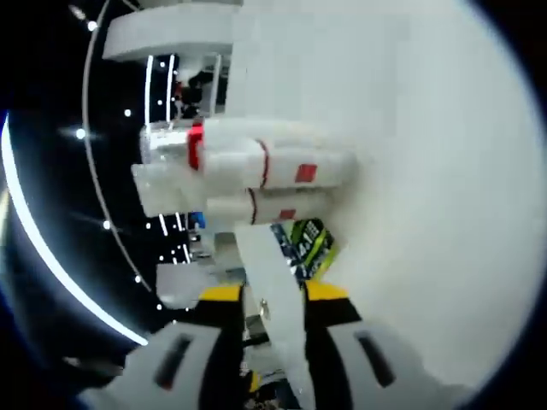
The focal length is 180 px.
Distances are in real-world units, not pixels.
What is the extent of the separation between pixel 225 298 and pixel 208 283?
4.39m

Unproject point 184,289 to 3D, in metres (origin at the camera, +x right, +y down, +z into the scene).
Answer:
(-2.157, 2.084, 3.550)

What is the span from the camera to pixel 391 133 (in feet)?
0.33

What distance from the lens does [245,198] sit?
13.7 cm

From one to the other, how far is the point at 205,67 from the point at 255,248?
324.2 cm

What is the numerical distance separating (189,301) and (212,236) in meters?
2.07

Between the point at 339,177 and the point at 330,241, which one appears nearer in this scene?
the point at 339,177

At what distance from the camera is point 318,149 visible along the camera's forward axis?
121 mm

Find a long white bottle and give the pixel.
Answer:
[272,206]

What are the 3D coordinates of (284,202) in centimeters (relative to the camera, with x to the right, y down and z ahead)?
(0.8, 0.0, 14.3)

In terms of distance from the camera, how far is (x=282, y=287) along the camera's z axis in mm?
307

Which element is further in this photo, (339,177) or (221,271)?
(221,271)

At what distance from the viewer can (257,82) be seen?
1.120ft

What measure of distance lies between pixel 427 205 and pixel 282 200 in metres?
0.11

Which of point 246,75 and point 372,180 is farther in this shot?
point 246,75

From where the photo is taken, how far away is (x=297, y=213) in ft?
0.50

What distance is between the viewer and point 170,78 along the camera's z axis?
12.086 ft

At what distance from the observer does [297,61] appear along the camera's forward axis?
0.612 feet

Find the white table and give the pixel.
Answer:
[444,171]
